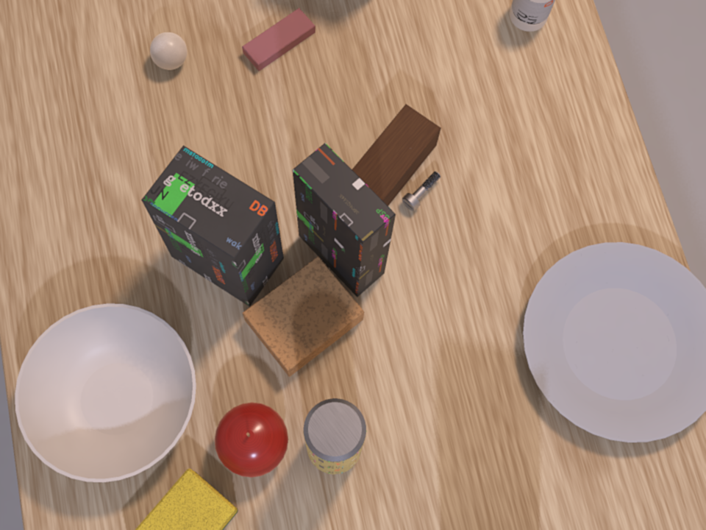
Query: Next: depth of the plate at [620, 341] minus depth of the box at [342, 219]. (in cm) Round it. Just the number.
Result: 15
Query: Depth of the block at [279, 39] from the viewer, in cm? Round it. Just the number.
Result: 102
Query: Work out how far the spot at pixel [172, 492] is from the camera's viewpoint. (in cm) Round it. Just the number.
Result: 85
Query: depth check: the spot at pixel [471, 49] vs the spot at pixel [193, 473], which is farther
Result: spot at pixel [471, 49]
Query: dist the box at [342, 219] to the plate at [620, 341], in cm? Round it. Just the number.
Result: 34
Query: What's the 3D distance the spot at pixel [471, 49] to the block at [279, 39], in cm? Round it. Just the number.
Result: 22
Query: What's the camera's distance to the spot at pixel [287, 301], in cm? Round it. Just the number.
Result: 91
Query: Work out how far the spot at pixel [664, 417] is from the camera's viewpoint. (in cm) Round it. Just the number.
Result: 90
